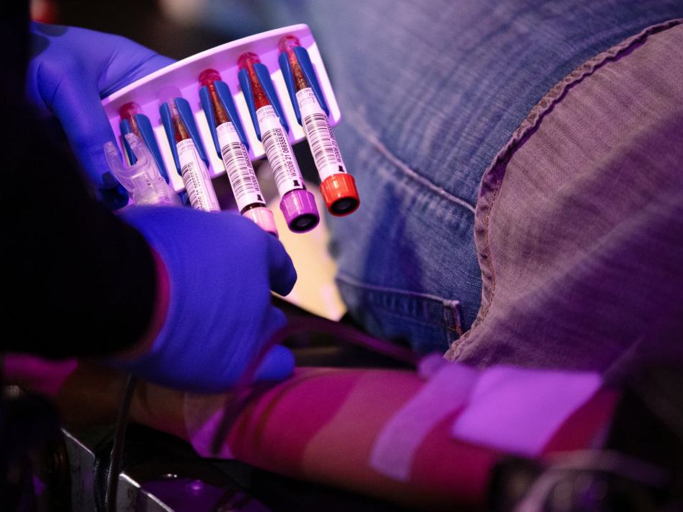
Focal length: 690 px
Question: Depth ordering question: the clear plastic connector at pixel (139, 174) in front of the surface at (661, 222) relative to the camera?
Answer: no

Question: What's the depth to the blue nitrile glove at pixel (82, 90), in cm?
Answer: Roughly 35 cm from the viewpoint.

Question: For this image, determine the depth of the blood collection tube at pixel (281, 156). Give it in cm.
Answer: Maybe 33 cm.

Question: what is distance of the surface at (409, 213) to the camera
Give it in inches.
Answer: I'd estimate 14 in.

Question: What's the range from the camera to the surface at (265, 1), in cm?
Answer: Maybe 49 cm.

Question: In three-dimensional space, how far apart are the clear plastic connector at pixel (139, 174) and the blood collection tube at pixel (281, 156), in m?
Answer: Around 0.07 m, point to point.

